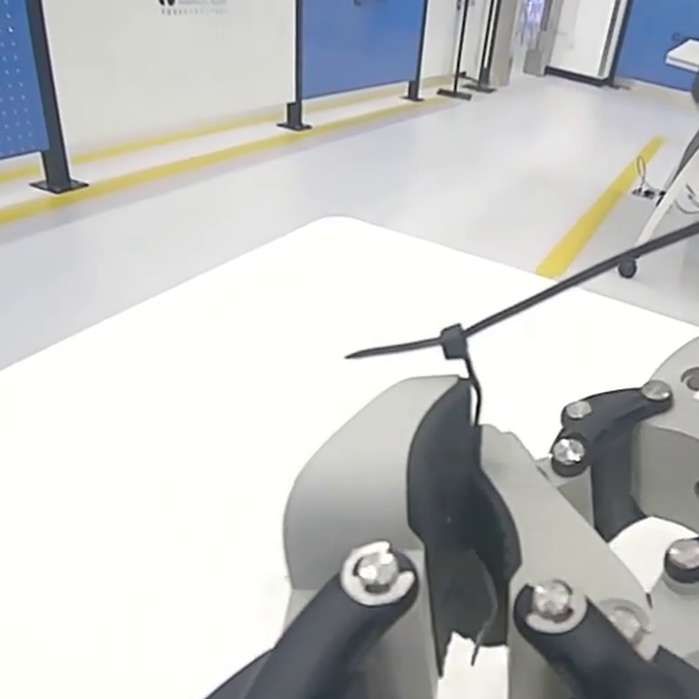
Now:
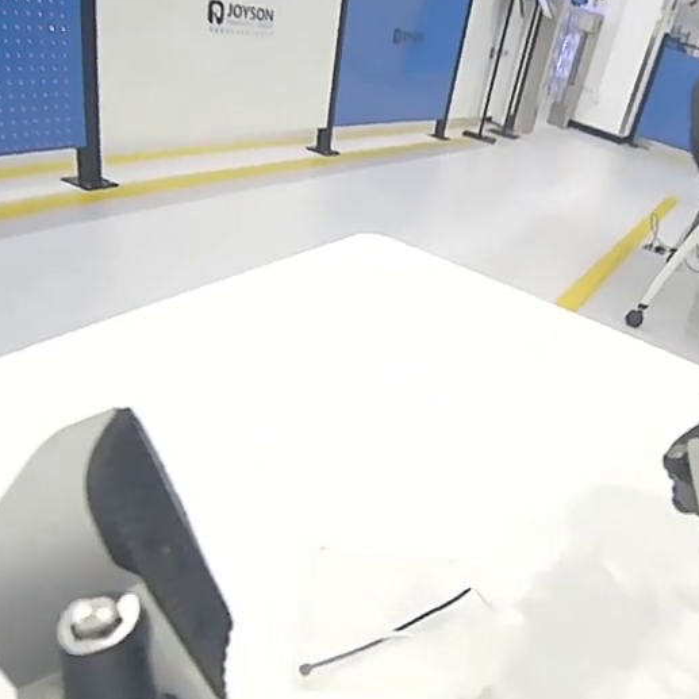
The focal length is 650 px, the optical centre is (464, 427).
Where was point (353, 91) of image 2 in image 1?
[319, 60]
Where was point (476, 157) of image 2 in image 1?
[453, 116]
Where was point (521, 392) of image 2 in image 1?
[493, 376]
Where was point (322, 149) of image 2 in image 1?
[293, 124]
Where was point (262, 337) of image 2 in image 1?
[216, 345]
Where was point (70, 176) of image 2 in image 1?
[38, 181]
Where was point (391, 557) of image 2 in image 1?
hidden
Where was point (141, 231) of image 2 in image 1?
[116, 231]
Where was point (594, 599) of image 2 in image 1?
hidden
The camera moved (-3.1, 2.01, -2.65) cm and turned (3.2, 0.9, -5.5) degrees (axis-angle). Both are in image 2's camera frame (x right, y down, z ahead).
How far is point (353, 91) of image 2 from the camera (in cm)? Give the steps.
Match in image 1: (319, 60)
Lens distortion: too large to triangulate
Depth ≈ 332.3 cm
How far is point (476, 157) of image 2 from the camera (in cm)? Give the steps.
Match in image 1: (453, 116)
Lens distortion: small
Without the rotation = (453, 116) rotated by (-3.2, -0.9, 5.5) degrees = (471, 159)
Parallax in x = 471 - 476 = -5 px, too small to triangulate
Depth ≈ 411.6 cm
